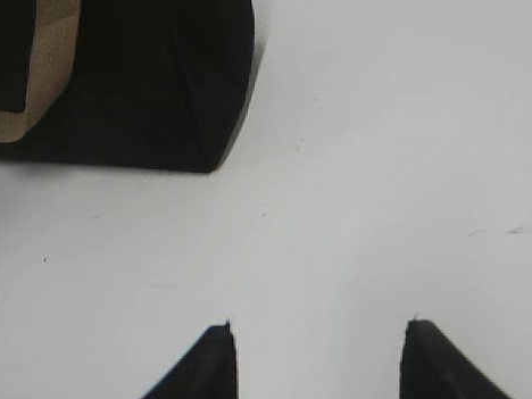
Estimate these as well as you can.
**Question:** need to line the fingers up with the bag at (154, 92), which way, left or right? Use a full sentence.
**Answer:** Aligning the TCP with the bag at (154, 92) requires a shift to the left.

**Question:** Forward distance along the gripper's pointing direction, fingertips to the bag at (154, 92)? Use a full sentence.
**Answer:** In the gripper's forward direction, the gap from the tips to the bag at (154, 92) measures 26.8 centimeters.

